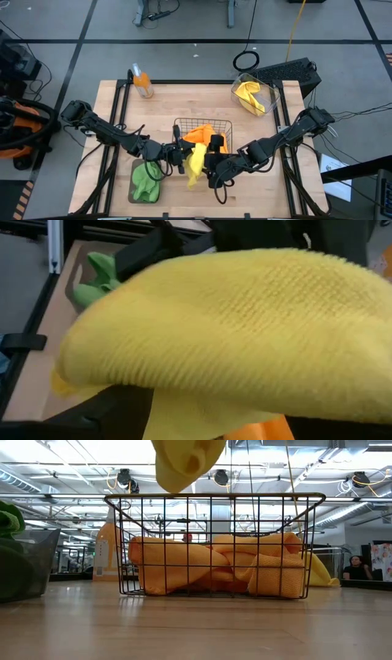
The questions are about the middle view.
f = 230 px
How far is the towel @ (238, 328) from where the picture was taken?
Its depth is about 6.8 cm.

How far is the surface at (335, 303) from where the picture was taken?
Its depth is about 6.8 cm.

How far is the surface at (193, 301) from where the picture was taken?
Its depth is about 7.6 cm.

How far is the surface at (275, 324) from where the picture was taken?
Its depth is about 6.7 cm.

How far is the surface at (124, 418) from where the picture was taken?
Its depth is about 7.1 cm.

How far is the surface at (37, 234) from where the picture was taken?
Its depth is about 47.7 cm.

